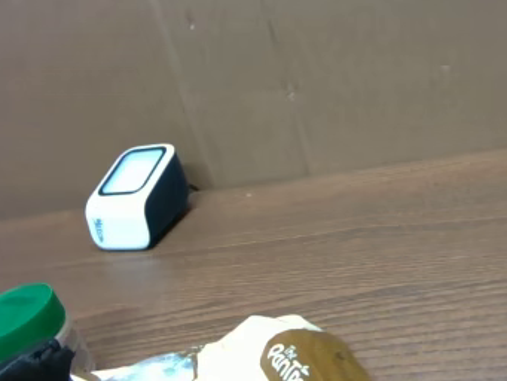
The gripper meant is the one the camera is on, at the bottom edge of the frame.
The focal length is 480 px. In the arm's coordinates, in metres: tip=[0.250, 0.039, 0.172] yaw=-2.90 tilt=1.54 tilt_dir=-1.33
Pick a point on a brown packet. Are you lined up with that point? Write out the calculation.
Brown packet: pixel (278, 362)
Spot straight below the gripper: below the image
Error right in the image ≈ -0.064 m
Error up in the image ≈ 0.158 m
Image right, in the arm's axes = (cos(yaw), sin(yaw)) = (cos(-2.90), sin(-2.90)) = (-0.971, -0.239)
Image up, in the arm's axes = (-sin(yaw), cos(yaw)) = (0.239, -0.971)
Move = error right × image right + error up × image up = -0.064 × (-0.971, -0.239) + 0.158 × (0.239, -0.971) = (0.100, -0.138) m
Target = tip + move = (0.250, 0.039) + (0.100, -0.138) = (0.350, -0.099) m
Length of the move = √(0.100² + (-0.138)²) = 0.170 m
Lined up (within 0.02 m)? 0.170 ≥ 0.02, so no
